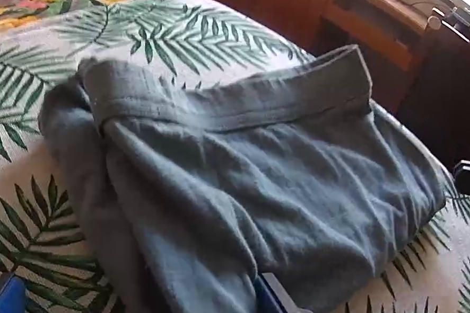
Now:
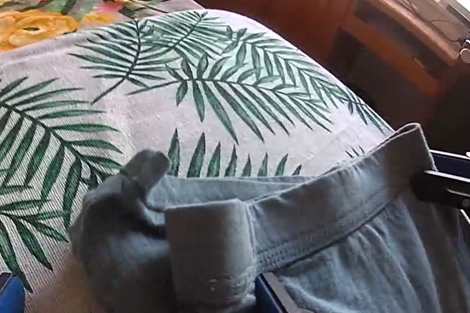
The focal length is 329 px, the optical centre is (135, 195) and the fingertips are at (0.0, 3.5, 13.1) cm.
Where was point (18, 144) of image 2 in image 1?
[10, 84]
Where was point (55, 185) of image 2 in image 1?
[34, 104]
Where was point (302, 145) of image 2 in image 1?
[233, 75]
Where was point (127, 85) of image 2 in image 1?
[93, 46]
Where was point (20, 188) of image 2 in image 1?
[9, 107]
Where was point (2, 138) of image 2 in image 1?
out of view
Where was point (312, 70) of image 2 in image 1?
[257, 31]
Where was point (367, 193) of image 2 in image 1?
[286, 102]
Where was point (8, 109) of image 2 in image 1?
[4, 65]
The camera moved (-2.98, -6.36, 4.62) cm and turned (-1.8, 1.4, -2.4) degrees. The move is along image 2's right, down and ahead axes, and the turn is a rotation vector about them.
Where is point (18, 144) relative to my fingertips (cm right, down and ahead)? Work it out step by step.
Match in image 1: (10, 84)
Lens distortion: too large to triangulate
Estimated depth ≈ 16.2 cm
Right of the camera ≈ -6.1 cm
Down from the camera ≈ -2.7 cm
Offset = (right, down, depth) - fingertips = (-6.1, -2.7, 16.2) - (0.0, 3.5, 13.1) = (-6.1, -6.2, 3.1) cm
Between the fingers? no
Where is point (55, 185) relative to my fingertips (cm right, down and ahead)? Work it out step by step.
Match in image 1: (34, 104)
Lens distortion: too large to triangulate
Estimated depth ≈ 15.0 cm
Right of the camera = (x - centre x) × depth / focal length = (55 - 135) × 15.0 / 329 = -3.6 cm
Down from the camera = (y - centre y) × depth / focal length = (185 - 195) × 15.0 / 329 = -0.5 cm
Offset = (right, down, depth) - fingertips = (-3.6, -0.5, 15.0) - (0.0, 3.5, 13.1) = (-3.6, -4.0, 1.9) cm
Between the fingers? no
